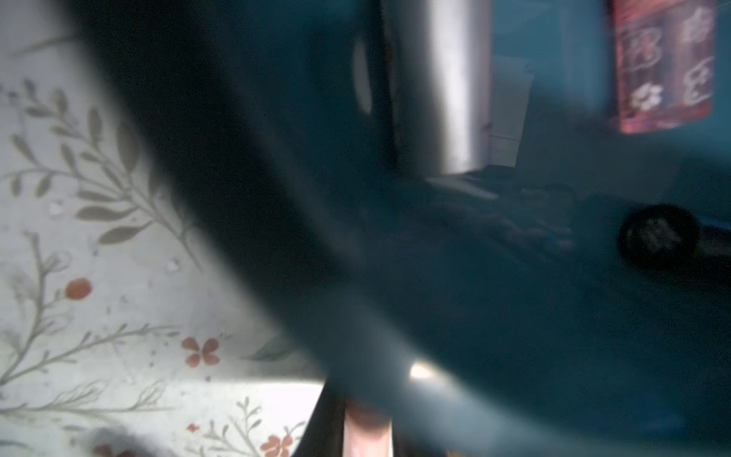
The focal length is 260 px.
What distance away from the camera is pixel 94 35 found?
2.40 inches

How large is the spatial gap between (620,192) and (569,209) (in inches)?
0.66

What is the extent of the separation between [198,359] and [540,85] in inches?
5.12

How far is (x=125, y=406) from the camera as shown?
0.289 ft

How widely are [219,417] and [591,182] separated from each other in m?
0.147

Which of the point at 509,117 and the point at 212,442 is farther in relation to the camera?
the point at 212,442

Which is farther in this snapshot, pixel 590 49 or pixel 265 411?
pixel 265 411

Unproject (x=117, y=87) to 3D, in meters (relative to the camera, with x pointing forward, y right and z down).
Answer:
(0.064, -0.062, -0.033)

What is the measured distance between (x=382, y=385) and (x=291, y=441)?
4.3cm

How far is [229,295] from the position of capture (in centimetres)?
8.2

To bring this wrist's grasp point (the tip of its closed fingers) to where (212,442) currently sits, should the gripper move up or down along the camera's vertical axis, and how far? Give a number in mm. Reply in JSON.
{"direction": "down", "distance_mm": 25}

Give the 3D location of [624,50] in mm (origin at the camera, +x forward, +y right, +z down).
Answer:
(65, 66, -42)

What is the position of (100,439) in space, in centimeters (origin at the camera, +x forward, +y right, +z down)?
(9.0, -9.4, 7.0)

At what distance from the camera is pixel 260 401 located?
0.095 m

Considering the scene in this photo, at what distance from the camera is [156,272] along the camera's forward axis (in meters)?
0.077

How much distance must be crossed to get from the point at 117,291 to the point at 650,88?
15.5 cm

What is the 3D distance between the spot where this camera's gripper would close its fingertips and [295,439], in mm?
40

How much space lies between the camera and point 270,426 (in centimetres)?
9.9

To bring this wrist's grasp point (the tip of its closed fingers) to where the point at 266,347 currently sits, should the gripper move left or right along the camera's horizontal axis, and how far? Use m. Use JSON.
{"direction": "left", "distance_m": 0.035}

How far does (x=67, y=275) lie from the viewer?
7.4 cm

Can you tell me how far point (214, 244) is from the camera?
0.078m

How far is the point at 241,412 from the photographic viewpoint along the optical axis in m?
0.095

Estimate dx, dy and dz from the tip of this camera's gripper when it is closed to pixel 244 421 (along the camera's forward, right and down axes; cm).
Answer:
(0.1, -4.6, 1.8)

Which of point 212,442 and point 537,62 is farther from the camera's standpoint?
point 212,442

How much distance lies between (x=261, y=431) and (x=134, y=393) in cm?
4.5
